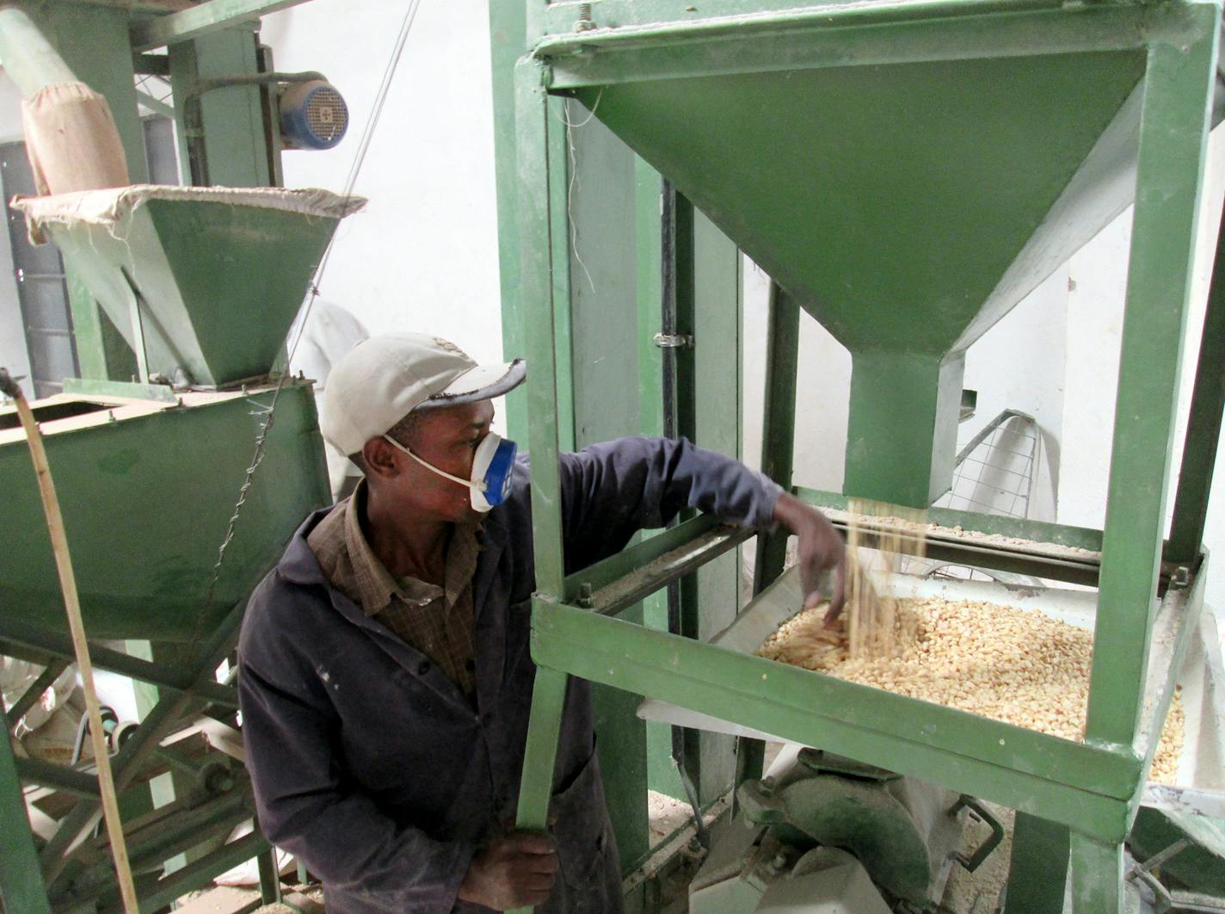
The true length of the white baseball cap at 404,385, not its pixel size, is 0.9 ft.
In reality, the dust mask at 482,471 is 0.3 ft wide.
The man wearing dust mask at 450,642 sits 5.6 ft from the camera.
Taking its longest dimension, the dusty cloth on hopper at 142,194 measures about 2.2 ft.
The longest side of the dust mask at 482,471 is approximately 0.6 ft.
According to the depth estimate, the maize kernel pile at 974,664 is 5.1 ft from the camera.
